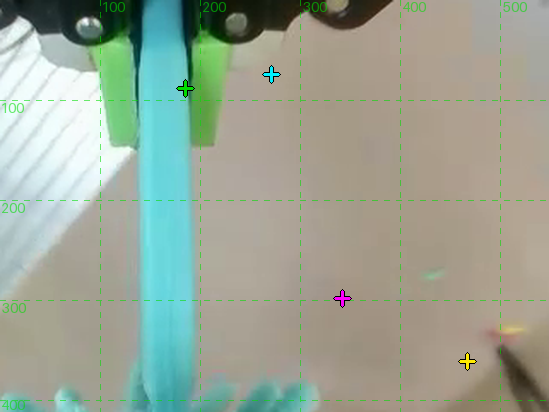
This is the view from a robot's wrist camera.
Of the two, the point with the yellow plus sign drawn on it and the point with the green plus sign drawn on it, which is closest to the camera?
the point with the green plus sign drawn on it
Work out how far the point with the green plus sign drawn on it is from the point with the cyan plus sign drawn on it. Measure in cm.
49.2 centimetres
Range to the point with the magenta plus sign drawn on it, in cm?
64.3 centimetres
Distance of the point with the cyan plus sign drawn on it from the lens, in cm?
60.1 centimetres
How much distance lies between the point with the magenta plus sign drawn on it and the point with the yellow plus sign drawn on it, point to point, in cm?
15.3 centimetres
